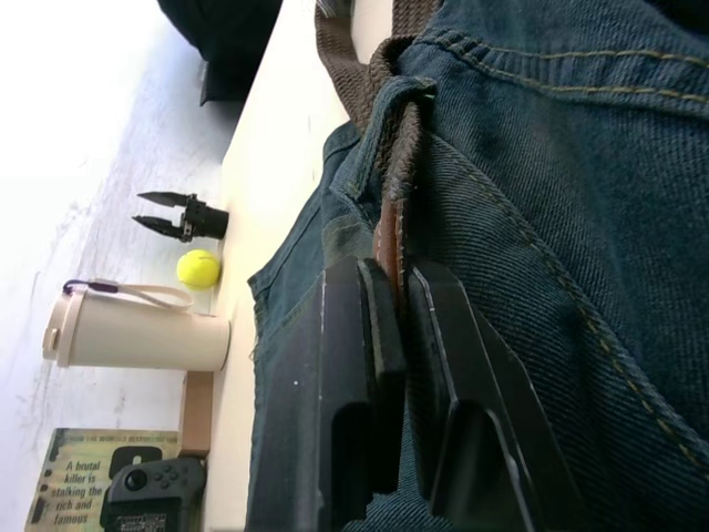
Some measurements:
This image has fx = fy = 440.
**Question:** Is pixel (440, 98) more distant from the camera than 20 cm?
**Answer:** no

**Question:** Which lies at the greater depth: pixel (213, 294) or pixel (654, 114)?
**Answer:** pixel (213, 294)

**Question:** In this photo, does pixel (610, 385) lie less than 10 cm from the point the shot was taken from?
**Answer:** yes

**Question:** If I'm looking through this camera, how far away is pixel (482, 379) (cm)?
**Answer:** about 6.2 cm

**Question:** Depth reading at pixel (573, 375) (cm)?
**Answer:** about 8.5 cm

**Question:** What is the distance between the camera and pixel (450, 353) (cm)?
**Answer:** about 6.5 cm

